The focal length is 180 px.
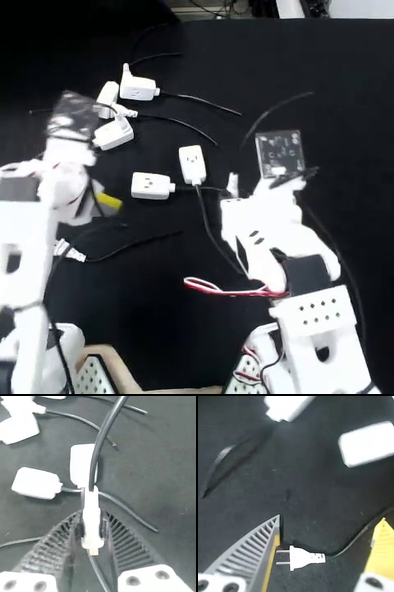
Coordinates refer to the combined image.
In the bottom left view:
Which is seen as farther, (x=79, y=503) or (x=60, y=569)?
(x=79, y=503)

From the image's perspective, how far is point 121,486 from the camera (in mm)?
228

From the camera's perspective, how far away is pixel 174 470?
0.732 ft

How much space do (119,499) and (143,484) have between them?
0.034 meters

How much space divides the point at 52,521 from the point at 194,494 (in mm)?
170

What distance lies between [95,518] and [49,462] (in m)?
0.156

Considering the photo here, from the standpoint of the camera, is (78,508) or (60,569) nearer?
(60,569)

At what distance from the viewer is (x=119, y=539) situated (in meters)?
0.101

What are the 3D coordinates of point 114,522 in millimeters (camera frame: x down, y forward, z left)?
(18, 120, -11)

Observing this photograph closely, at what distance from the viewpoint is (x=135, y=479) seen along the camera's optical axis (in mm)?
228

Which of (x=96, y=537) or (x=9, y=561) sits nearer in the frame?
(x=96, y=537)

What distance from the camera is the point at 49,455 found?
0.257 m

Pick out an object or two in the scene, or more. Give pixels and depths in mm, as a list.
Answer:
- white two-prong plug (92, 503): 128 mm

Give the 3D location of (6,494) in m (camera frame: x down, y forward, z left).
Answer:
(0.001, 0.248, 0.120)

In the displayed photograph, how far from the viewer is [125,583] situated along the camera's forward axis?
2.87 inches

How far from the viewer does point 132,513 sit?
214 mm

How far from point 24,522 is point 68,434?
0.437 ft

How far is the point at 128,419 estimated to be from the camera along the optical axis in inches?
10.07
